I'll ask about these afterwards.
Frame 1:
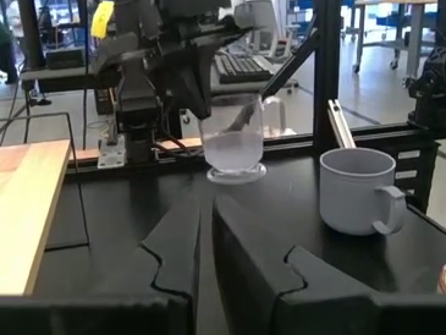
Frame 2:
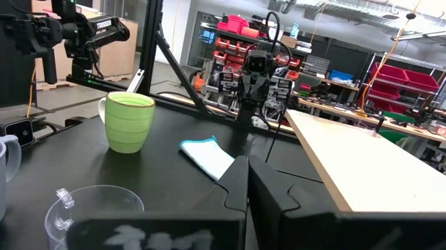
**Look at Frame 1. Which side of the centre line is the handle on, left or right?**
Right

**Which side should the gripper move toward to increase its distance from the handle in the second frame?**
Right

